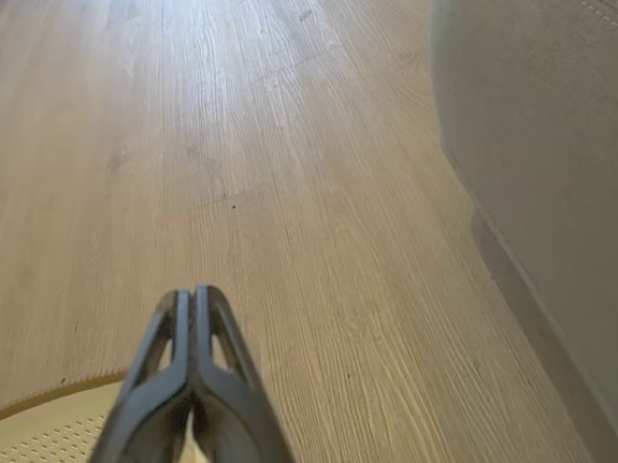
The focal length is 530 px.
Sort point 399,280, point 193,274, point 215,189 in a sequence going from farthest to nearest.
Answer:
point 215,189
point 193,274
point 399,280

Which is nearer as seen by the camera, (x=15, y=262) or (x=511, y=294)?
(x=511, y=294)

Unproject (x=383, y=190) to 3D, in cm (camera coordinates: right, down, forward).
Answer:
(9.5, -5.4, 75.0)

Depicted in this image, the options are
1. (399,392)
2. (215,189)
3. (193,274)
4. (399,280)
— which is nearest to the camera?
(399,392)

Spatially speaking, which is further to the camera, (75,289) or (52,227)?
(52,227)

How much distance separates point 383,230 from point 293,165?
0.654 feet

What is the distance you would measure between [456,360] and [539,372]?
0.069 m

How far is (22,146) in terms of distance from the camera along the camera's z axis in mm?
1151

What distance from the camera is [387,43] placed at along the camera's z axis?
0.983 metres

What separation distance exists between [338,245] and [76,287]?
40.8cm

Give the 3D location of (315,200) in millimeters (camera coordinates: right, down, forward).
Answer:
(7, -43, 771)

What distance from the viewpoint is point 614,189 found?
29.5 cm

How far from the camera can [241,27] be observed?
1.210 meters

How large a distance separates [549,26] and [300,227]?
456 mm

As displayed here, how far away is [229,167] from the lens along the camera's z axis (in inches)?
34.54

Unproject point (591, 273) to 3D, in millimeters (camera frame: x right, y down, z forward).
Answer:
(156, 23, 342)

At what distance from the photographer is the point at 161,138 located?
0.999 m

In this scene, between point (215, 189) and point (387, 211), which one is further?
point (215, 189)

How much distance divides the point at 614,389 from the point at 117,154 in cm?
88.5

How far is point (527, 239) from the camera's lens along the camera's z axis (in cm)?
42.5

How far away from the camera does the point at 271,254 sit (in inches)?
28.59

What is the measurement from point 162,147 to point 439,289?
581mm

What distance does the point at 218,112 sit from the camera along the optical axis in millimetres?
998
